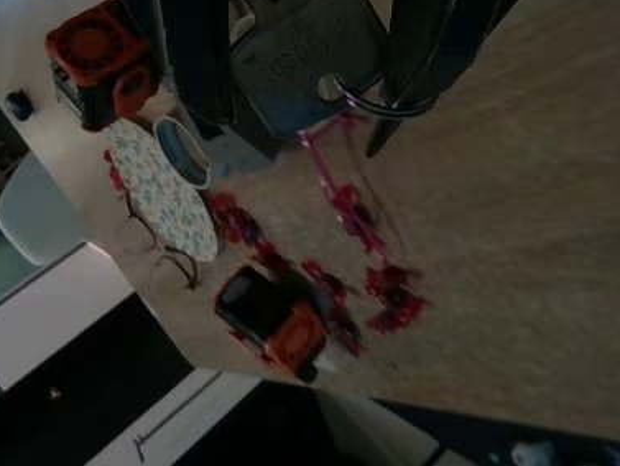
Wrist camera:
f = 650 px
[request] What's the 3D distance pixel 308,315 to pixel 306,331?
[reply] 15 mm
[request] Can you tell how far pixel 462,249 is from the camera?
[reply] 405 mm
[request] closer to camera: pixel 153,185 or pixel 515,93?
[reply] Pixel 515,93
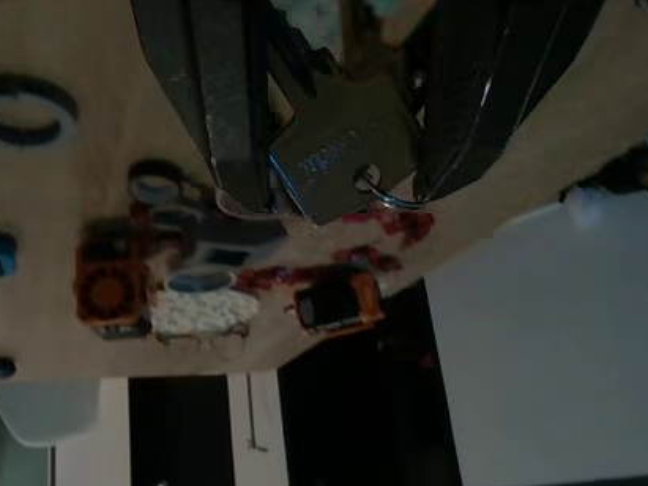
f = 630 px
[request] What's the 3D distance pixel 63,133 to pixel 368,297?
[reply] 396 mm
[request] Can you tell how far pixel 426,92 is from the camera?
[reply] 95 mm
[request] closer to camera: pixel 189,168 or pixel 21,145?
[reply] Pixel 21,145
